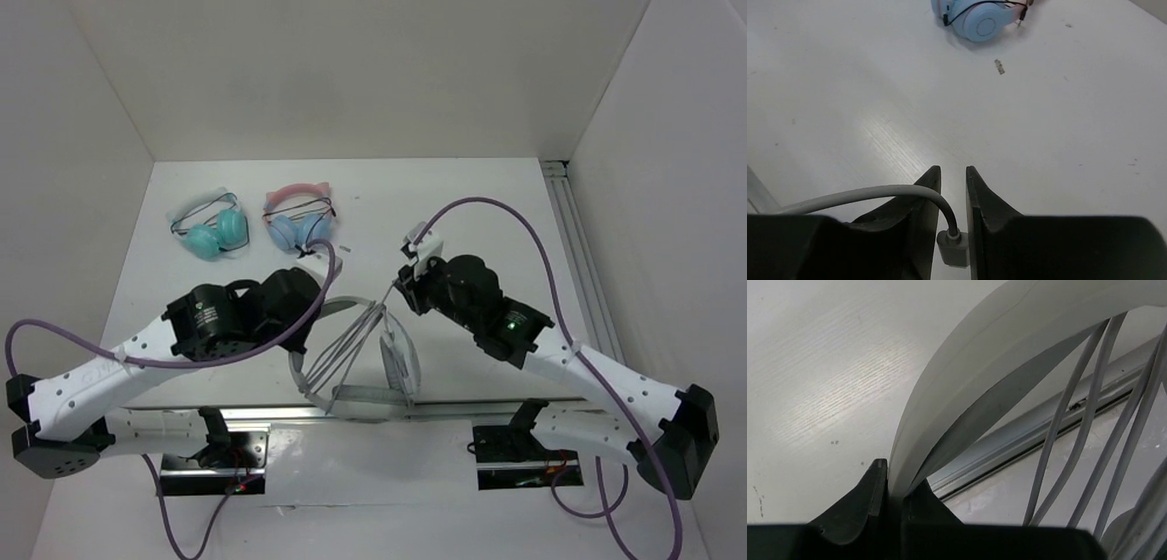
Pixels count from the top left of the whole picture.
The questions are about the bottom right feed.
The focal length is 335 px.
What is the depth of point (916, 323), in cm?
36.3
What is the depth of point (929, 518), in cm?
8.2
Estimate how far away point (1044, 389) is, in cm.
36.7
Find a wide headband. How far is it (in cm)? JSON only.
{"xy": [997, 352], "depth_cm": 8.1}
